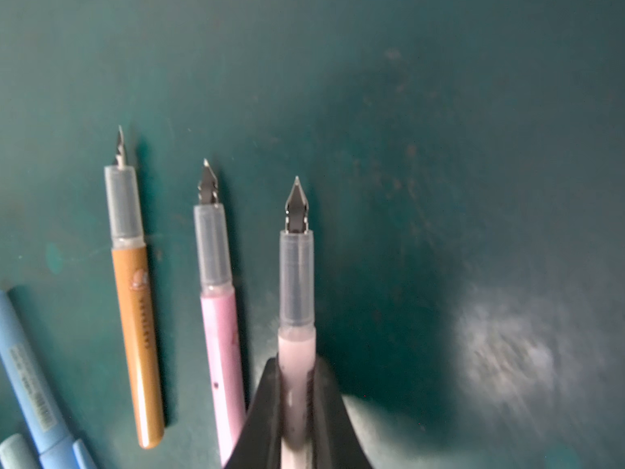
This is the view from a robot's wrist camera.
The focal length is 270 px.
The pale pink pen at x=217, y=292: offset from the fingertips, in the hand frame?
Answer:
Left: 27 millimeters, up: 21 millimeters and forward: 14 millimeters
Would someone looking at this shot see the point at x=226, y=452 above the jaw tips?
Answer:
No
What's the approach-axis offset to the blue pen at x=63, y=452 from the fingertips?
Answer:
10 millimeters
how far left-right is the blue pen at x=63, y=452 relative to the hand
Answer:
Left: 113 millimeters
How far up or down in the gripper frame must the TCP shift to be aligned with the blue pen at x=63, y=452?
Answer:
Down: 67 millimeters
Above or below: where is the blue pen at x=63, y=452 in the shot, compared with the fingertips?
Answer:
Below
